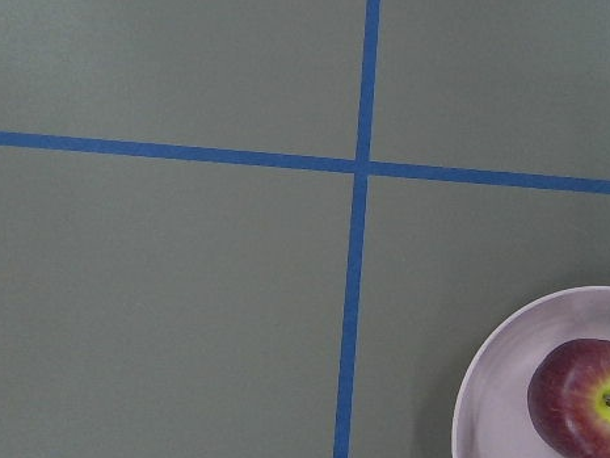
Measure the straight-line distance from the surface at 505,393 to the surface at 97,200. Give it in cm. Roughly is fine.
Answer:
Around 31 centimetres, point to point.
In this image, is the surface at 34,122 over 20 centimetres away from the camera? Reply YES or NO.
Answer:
YES
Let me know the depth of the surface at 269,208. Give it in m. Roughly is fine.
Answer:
0.43 metres from the camera.
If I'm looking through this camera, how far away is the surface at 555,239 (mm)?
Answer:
About 423 millimetres from the camera.
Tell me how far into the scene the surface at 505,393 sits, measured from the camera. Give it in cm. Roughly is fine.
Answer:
Estimated at 40 centimetres.
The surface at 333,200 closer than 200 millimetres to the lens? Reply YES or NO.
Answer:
NO
